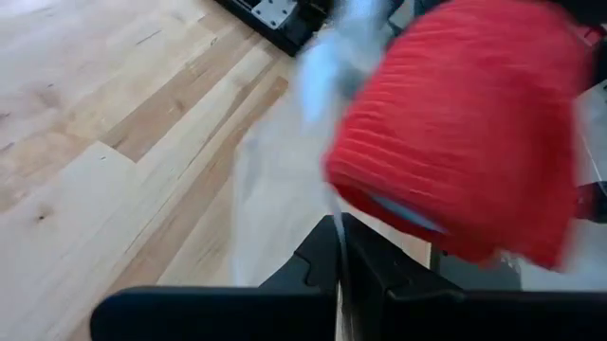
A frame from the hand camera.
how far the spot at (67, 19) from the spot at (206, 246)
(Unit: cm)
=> The distance is about 32.0 centimeters.
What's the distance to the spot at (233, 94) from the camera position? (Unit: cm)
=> Estimated at 43.4 centimeters.
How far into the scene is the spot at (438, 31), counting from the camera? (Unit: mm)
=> Its depth is about 81 millimeters.
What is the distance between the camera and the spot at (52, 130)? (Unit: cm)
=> It's 29.6 centimeters away.
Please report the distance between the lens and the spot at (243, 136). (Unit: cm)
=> About 40.5 centimeters.
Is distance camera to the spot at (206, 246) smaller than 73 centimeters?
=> yes
